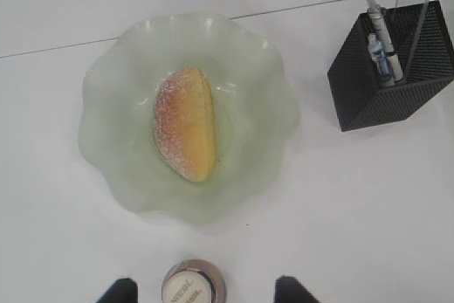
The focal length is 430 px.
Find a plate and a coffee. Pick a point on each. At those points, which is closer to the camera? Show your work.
Plate: pixel (267, 105), depth ≈ 44.6 cm
Coffee: pixel (193, 294), depth ≈ 28.0 cm
Depths: 28.0 < 44.6
Closer to the camera: coffee
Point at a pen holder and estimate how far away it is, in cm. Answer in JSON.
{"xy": [372, 87], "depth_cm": 37.6}
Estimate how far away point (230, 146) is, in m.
0.469
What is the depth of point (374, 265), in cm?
44.0
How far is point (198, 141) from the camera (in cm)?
41.4
